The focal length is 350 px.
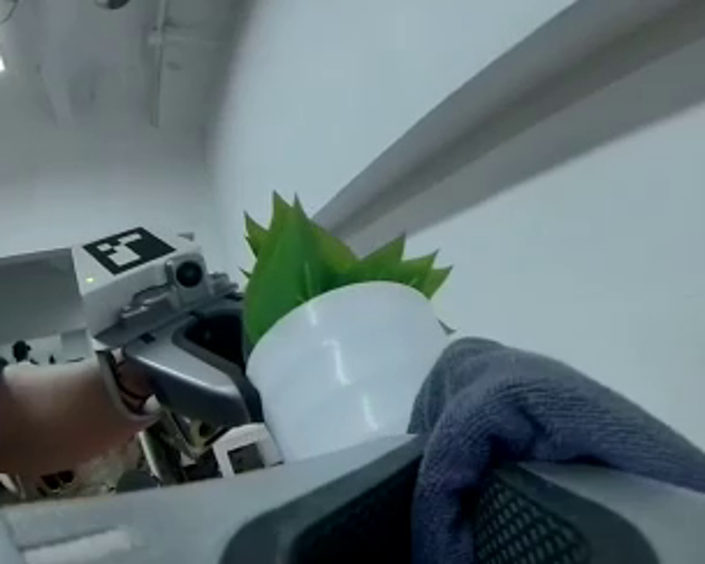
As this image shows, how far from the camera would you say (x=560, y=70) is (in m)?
0.474

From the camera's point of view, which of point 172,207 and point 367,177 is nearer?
point 367,177

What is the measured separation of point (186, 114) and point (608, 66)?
10.939 ft

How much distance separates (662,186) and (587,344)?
314mm

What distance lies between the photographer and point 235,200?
211.1 cm

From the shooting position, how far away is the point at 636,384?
0.463 m

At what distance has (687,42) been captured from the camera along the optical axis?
29.0 cm

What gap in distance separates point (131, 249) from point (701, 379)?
721mm

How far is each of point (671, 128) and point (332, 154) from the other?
0.795 metres

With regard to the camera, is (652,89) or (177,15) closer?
(652,89)

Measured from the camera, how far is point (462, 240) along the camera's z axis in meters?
0.779

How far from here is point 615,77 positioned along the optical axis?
0.403m

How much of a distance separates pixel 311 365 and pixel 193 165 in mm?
3441

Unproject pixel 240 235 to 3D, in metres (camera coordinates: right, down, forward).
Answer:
(-0.667, -0.266, 2.118)

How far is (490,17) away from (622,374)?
0.651m

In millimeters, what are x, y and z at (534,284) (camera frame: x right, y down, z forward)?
(353, 7, 624)

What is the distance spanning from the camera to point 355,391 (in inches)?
5.05

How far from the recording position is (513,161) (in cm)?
61.5

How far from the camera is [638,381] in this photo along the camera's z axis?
1.507 ft

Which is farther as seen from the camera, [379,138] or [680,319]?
[379,138]

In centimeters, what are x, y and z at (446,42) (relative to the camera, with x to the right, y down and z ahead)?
(14.2, -42.1, 52.6)

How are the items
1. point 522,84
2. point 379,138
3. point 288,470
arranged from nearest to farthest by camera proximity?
point 288,470, point 522,84, point 379,138

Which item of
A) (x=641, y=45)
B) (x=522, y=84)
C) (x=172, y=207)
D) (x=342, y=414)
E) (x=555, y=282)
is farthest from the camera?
(x=172, y=207)
